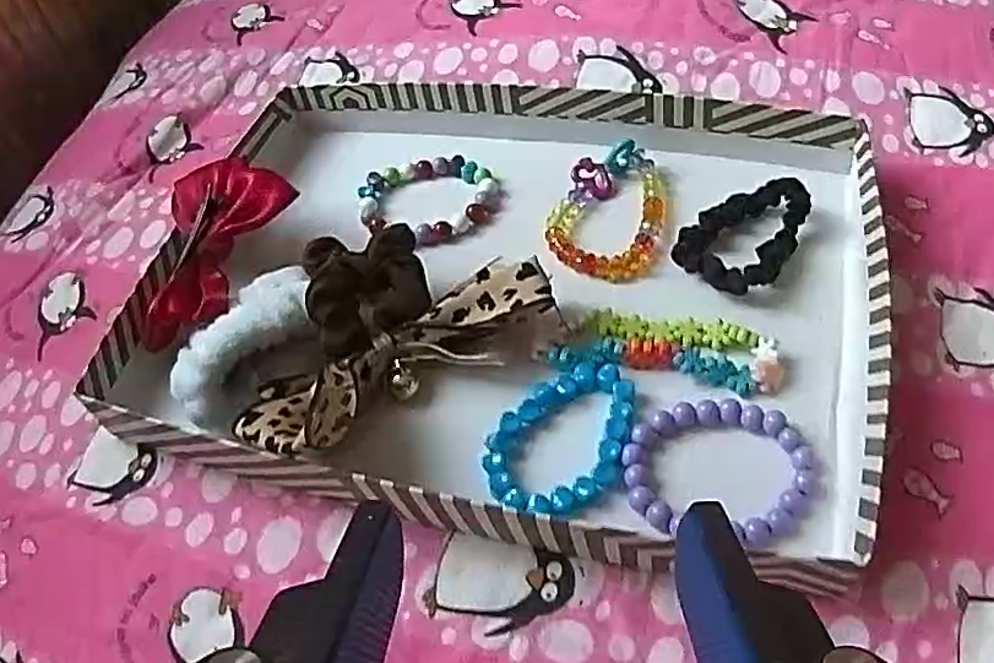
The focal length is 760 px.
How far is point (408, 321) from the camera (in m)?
0.308
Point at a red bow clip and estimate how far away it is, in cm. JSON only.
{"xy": [223, 200], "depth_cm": 34.1}
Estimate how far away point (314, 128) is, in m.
0.437
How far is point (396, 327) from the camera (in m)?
0.309
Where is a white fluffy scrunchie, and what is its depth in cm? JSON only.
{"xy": [264, 316], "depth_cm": 29.9}
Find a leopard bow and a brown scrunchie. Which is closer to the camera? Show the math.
Leopard bow: pixel (291, 416), depth ≈ 27.8 cm
Brown scrunchie: pixel (359, 294), depth ≈ 31.1 cm
Comparison: 27.8 < 31.1
Answer: leopard bow
